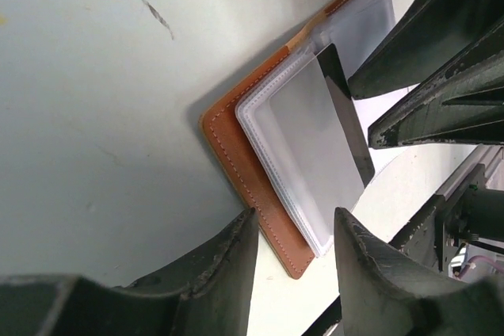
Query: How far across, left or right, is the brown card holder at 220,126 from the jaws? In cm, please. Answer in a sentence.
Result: The off-center distance of the brown card holder at 220,126 from the gripper centerline is 2.8 centimeters to the left.
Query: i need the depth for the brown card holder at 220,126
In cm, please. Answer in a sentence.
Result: Along the camera's viewing axis, the brown card holder at 220,126 is 12.9 centimeters out.
